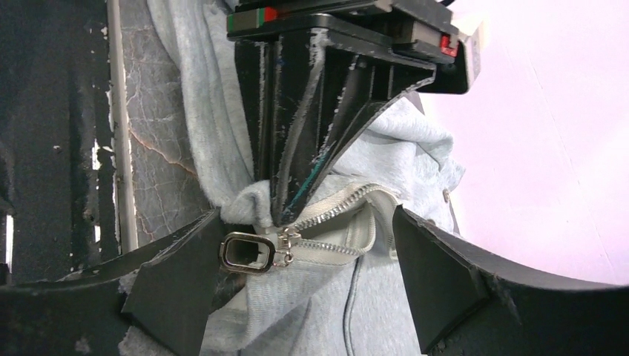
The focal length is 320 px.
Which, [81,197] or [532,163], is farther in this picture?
[532,163]

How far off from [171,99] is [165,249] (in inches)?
5.36

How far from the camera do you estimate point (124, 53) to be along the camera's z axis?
0.18 metres

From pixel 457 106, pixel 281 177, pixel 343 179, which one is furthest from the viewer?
pixel 457 106

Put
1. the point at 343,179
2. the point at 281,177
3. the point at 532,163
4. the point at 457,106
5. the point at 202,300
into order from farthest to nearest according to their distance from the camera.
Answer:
1. the point at 457,106
2. the point at 532,163
3. the point at 343,179
4. the point at 281,177
5. the point at 202,300

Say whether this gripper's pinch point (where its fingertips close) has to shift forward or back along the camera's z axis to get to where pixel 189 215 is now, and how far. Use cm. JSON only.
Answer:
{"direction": "forward", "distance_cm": 3.9}

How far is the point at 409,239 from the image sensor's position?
125 mm

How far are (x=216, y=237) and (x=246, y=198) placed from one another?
0.02m

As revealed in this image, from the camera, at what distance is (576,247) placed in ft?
2.05

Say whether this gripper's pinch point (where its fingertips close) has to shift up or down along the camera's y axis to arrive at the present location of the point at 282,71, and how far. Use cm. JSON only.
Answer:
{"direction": "up", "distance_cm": 5.8}

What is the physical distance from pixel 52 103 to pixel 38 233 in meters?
0.06

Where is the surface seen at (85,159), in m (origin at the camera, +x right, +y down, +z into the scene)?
(-0.108, -0.010, 0.151)

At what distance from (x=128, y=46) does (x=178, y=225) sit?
0.359 feet

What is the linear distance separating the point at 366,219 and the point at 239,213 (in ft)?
0.28

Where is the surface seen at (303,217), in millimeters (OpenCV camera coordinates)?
(-4, 18, 153)

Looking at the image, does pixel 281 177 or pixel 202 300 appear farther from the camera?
pixel 281 177

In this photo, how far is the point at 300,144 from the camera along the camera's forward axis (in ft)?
0.44

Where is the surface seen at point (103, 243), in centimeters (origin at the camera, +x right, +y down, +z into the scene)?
(-9.7, 3.0, 14.7)

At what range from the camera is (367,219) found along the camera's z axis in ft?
0.64

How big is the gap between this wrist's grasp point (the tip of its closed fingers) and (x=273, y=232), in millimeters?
19

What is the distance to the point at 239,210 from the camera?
13.9 cm

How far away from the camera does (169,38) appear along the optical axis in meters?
0.20

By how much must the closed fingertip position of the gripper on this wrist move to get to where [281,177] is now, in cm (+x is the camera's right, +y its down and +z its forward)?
(-1.2, -1.7, -1.4)

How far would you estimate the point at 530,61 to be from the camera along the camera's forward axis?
0.69m

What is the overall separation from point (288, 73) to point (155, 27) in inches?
5.36

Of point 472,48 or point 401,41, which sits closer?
point 401,41

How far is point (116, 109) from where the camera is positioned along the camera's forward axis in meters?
0.17
